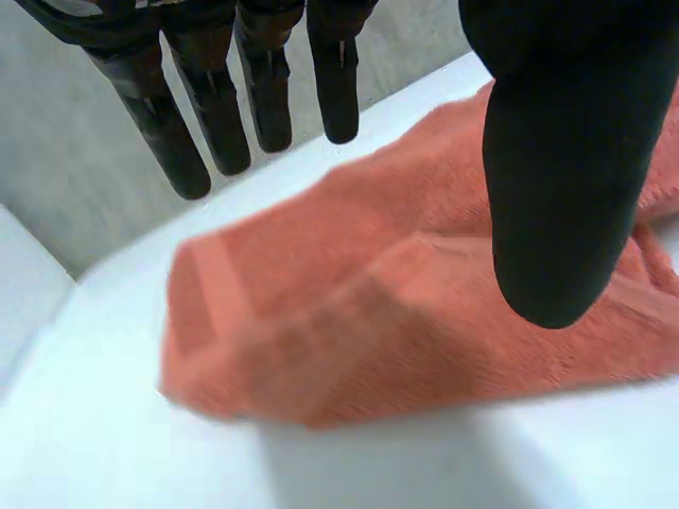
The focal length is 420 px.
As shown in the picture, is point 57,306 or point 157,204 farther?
point 157,204

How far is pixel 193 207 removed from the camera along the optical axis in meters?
0.64

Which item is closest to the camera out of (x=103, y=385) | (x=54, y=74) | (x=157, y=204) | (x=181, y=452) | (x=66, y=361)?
(x=181, y=452)

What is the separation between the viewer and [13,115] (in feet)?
1.75

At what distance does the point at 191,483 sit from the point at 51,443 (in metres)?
0.15

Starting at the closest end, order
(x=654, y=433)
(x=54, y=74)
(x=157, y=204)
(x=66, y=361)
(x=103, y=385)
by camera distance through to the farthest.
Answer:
(x=654, y=433) < (x=103, y=385) < (x=66, y=361) < (x=54, y=74) < (x=157, y=204)

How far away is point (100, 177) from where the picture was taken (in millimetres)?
592

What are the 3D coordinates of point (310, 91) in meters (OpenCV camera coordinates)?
(-0.046, -0.255, 0.636)

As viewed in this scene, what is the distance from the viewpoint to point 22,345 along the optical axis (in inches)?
17.89

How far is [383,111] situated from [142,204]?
1.258 ft

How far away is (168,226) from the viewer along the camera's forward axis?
62.4 cm

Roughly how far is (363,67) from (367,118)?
0.318 feet

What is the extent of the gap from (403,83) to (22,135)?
0.55 metres

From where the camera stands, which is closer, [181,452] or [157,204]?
[181,452]

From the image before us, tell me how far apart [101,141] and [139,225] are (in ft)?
0.42

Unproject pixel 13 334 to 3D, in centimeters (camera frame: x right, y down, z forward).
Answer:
(-35.7, 8.4, 45.1)

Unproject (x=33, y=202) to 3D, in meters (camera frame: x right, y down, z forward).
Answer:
(-0.430, -0.079, 0.577)

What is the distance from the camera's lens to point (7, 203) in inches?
22.39

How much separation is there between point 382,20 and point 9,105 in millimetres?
525

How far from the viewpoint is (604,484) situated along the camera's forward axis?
5.41 inches

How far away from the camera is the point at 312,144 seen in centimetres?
63.3

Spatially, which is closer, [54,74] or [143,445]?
[143,445]

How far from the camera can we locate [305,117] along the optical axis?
64.9 cm
